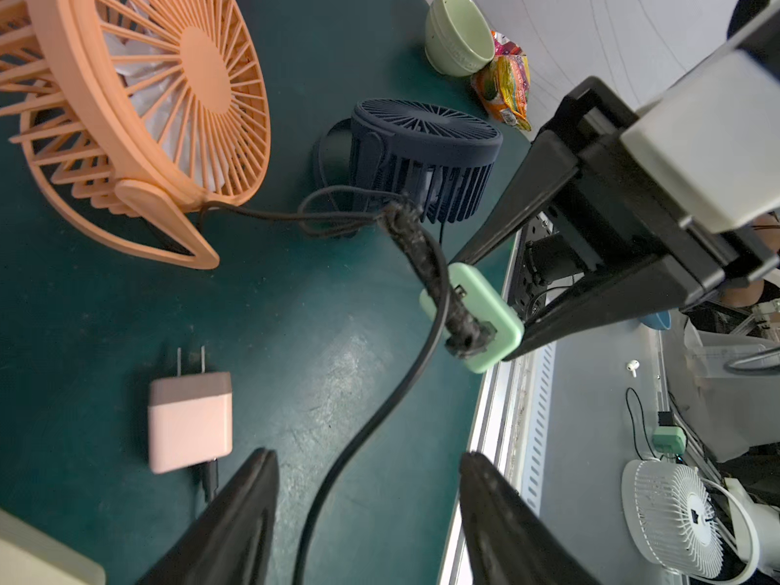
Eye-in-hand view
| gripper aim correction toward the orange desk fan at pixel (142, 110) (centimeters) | left: 9.3, up: 8.7 |
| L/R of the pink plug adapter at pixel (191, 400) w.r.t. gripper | left |
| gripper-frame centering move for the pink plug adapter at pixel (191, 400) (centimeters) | left: 9.9, down: 4.7 |
